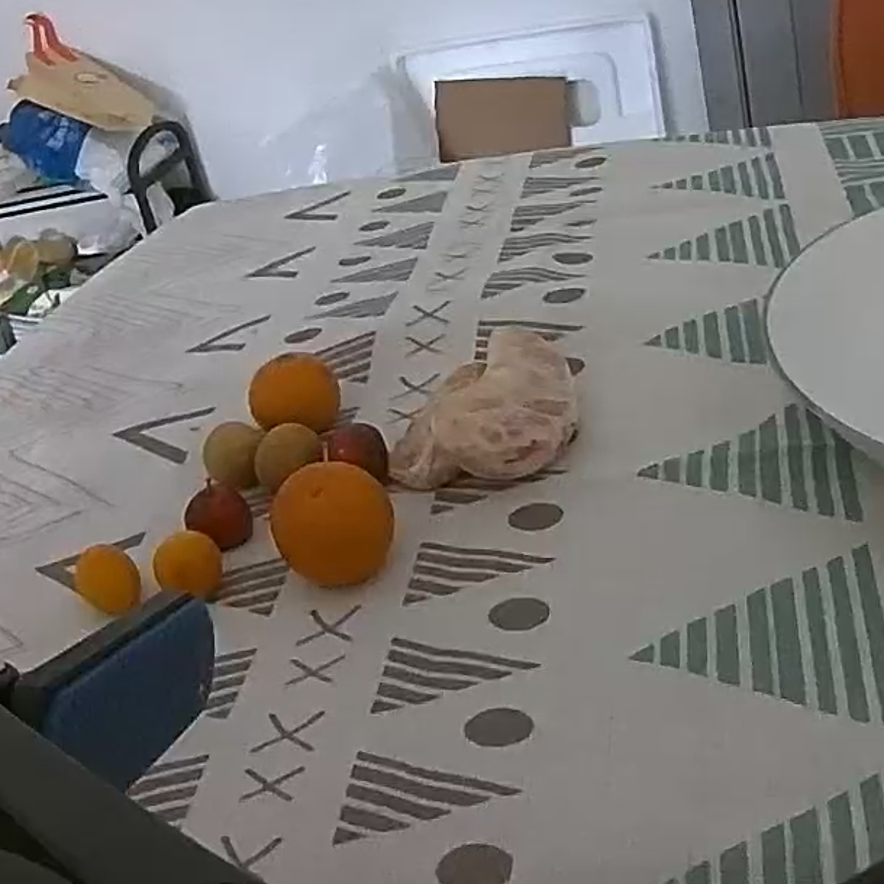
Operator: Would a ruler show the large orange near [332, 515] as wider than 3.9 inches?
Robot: Nope.
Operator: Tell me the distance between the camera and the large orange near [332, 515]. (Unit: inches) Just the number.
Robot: 13.5
